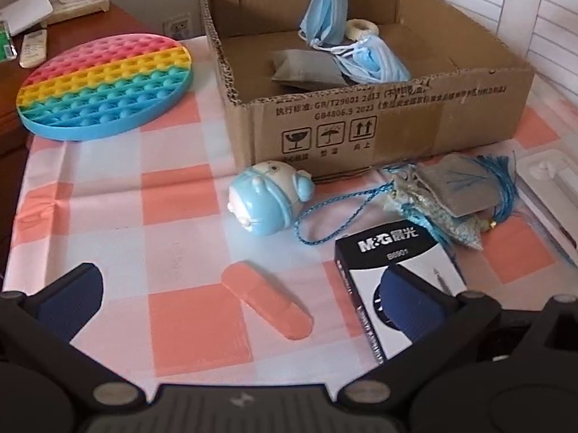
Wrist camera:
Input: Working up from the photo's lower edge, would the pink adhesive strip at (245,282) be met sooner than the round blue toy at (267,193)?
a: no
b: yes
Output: b: yes
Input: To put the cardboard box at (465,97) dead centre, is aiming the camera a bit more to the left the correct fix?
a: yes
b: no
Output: b: no
